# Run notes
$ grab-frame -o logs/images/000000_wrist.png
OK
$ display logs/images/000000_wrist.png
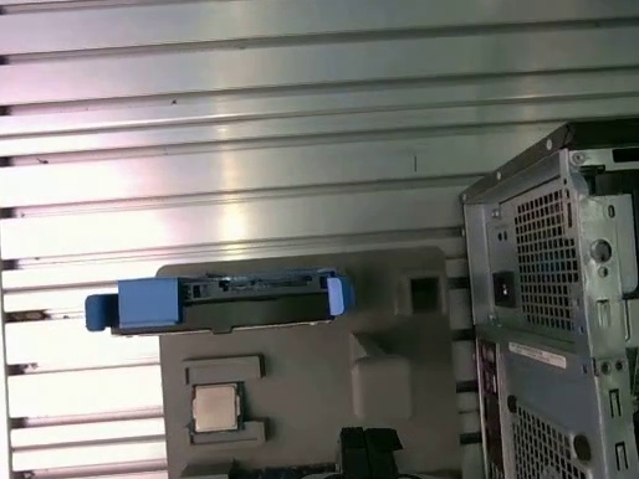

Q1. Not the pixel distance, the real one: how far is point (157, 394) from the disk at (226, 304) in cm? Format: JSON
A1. {"answer_cm": 19.2}

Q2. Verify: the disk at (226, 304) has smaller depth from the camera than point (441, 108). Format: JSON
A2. {"answer": true}

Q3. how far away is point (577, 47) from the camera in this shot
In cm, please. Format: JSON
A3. {"answer_cm": 39.4}

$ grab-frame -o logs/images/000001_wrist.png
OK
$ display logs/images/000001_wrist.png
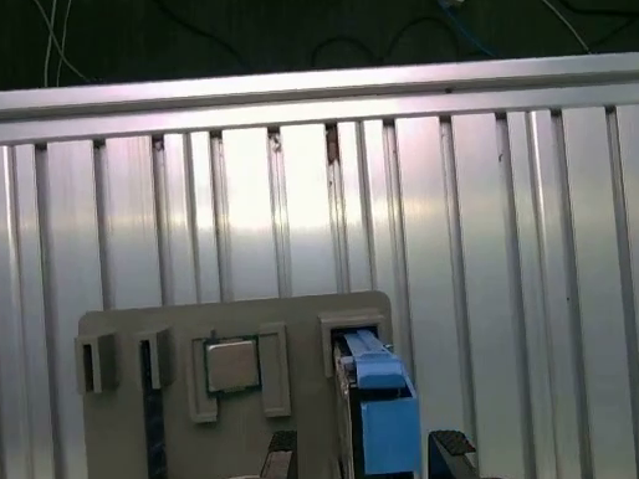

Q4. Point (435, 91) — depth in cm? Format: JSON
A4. {"answer_cm": 35.6}

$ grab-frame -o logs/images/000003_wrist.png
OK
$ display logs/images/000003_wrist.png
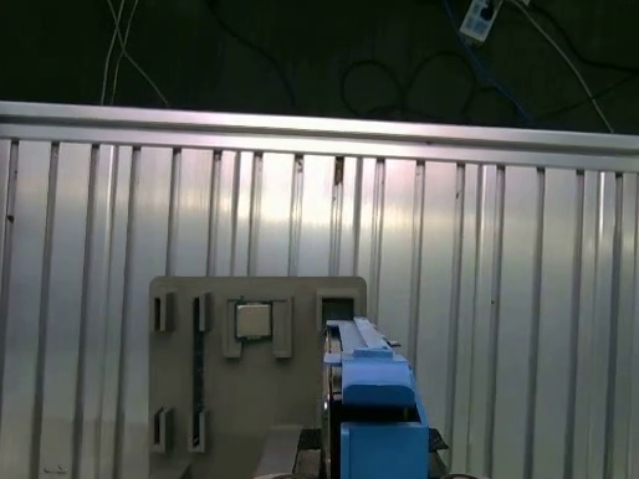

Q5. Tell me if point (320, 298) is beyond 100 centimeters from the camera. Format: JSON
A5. {"answer": false}

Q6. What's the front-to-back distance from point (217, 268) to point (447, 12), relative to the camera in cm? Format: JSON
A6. {"answer_cm": 87.8}

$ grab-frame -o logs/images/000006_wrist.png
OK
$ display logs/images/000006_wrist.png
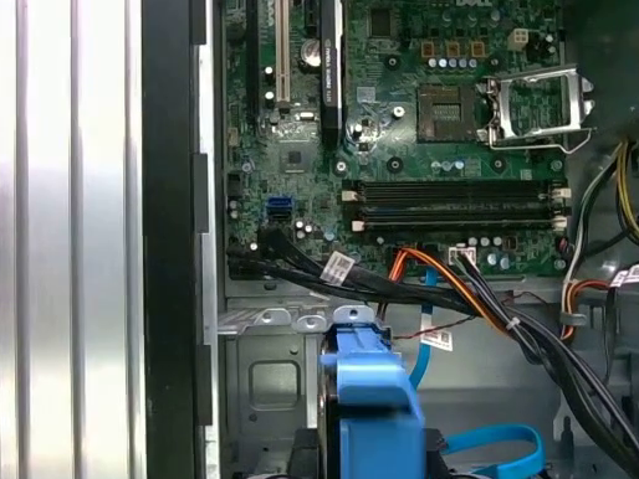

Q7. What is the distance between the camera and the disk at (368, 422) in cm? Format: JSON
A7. {"answer_cm": 11.5}

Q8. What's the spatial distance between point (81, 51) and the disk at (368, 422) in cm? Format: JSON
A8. {"answer_cm": 37.1}

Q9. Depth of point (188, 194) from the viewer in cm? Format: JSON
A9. {"answer_cm": 19.2}

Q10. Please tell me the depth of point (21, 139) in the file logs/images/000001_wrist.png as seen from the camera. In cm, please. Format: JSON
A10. {"answer_cm": 34.4}

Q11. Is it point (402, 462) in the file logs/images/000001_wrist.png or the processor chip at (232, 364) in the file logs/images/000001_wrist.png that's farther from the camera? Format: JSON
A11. {"answer": "processor chip at (232, 364) in the file logs/images/000001_wrist.png"}

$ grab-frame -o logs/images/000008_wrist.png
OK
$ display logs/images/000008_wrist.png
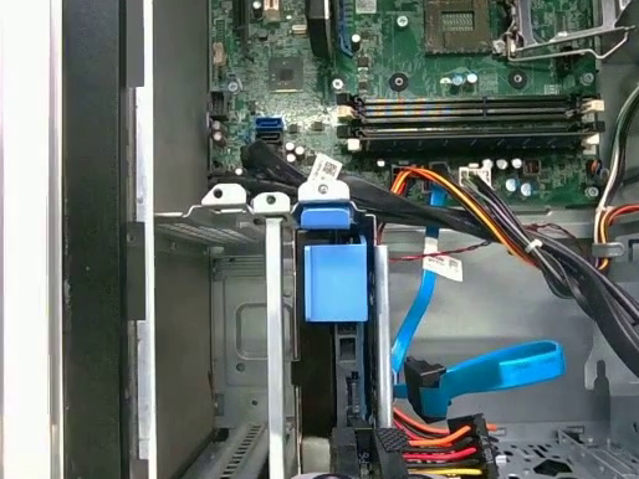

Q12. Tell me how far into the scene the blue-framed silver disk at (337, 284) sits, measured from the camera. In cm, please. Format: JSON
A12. {"answer_cm": 16.6}

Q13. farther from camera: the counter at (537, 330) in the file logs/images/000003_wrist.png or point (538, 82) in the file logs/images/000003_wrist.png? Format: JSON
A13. {"answer": "point (538, 82) in the file logs/images/000003_wrist.png"}

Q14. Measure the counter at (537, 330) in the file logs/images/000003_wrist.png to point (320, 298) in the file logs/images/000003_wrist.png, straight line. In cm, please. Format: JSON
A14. {"answer_cm": 22.0}

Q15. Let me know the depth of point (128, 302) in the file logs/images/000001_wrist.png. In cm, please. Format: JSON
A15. {"answer_cm": 33.8}

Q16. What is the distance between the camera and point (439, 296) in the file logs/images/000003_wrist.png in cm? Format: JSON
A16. {"answer_cm": 47.9}

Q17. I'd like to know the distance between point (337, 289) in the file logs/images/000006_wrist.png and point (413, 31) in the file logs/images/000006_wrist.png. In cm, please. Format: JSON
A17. {"answer_cm": 20.3}

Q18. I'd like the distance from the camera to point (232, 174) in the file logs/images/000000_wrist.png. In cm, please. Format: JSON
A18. {"answer_cm": 38.7}

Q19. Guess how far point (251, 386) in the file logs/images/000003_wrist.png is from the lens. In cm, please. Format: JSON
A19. {"answer_cm": 46.6}

